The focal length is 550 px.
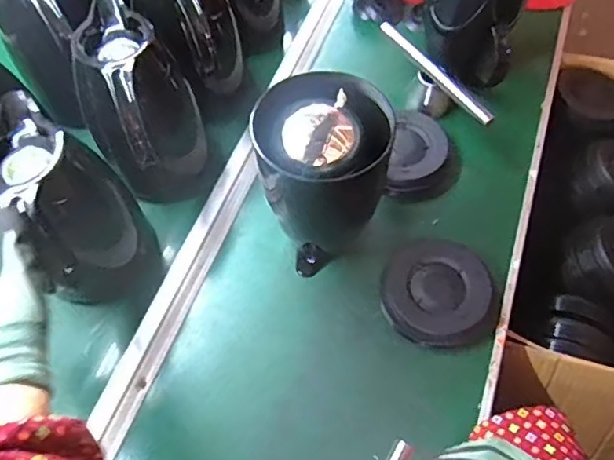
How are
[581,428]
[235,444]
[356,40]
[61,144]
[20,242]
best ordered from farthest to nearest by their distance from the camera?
[356,40]
[581,428]
[235,444]
[61,144]
[20,242]

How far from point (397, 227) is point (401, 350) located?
0.15 meters

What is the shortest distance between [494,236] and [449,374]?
0.600 feet

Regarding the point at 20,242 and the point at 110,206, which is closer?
the point at 20,242

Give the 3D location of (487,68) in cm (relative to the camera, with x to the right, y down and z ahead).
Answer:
(24.8, -22.1, 74.4)

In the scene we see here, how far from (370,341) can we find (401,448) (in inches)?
5.05

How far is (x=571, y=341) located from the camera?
63.3 cm

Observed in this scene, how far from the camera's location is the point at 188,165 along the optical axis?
657 mm

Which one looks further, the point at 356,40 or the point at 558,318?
the point at 356,40

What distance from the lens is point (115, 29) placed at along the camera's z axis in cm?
57.2

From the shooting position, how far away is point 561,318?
64.5 centimetres

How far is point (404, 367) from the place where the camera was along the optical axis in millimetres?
559

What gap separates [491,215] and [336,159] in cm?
25.1

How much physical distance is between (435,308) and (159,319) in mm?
297

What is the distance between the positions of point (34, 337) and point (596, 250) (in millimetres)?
606

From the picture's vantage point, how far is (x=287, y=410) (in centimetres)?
55.2

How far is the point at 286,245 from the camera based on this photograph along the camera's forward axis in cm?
65.0

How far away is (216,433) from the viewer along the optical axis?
0.54m

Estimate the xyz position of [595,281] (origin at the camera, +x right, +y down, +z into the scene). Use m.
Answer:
(0.354, 0.063, 0.657)

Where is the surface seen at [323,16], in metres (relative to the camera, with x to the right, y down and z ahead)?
(0.026, -0.334, 0.856)

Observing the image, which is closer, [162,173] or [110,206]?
[110,206]

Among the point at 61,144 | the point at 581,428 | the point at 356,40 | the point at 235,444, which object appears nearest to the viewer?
the point at 61,144

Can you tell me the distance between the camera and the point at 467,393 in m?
0.54
